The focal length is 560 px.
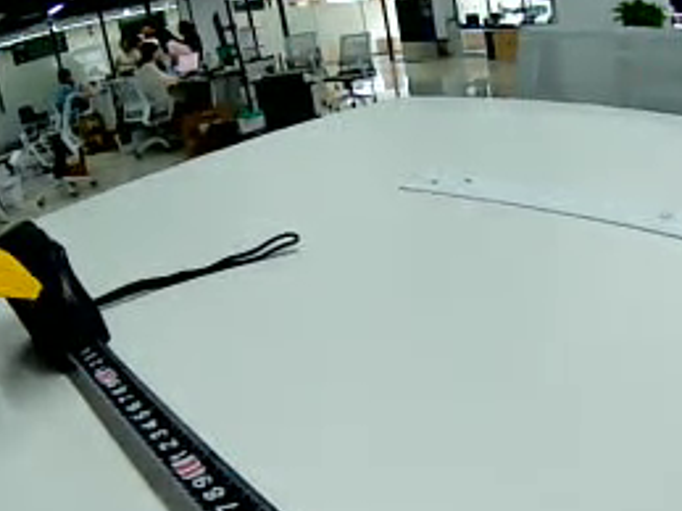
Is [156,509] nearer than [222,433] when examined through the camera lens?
Yes

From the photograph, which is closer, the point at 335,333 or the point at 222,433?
the point at 222,433

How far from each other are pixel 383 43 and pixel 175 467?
20.706 feet

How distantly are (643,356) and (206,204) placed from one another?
18.90 inches

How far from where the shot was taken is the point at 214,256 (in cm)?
45.1

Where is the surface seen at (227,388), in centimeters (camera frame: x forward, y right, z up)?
(27.5, -5.7, -6.8)

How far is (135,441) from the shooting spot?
0.791ft

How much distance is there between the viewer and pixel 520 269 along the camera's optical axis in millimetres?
360

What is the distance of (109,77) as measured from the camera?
538.5cm

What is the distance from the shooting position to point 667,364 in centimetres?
24.6

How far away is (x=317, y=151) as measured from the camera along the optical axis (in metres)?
0.783

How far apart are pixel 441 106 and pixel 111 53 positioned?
18.338 ft

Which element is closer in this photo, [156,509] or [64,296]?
[156,509]

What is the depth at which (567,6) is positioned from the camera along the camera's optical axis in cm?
442.5

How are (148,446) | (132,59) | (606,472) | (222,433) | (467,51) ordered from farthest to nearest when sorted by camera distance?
(467,51)
(132,59)
(222,433)
(148,446)
(606,472)

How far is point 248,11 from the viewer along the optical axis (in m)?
5.696

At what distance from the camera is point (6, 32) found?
4.991 metres

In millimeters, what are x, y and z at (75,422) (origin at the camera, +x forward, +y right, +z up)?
(258, -139, -87)

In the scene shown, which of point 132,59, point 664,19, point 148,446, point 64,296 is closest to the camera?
point 148,446

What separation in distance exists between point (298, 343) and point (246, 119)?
14.757 ft

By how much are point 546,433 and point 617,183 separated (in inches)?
15.12

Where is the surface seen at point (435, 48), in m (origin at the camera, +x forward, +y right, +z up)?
(5.910, 1.114, 2.322)

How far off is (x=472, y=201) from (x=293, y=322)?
0.797 ft
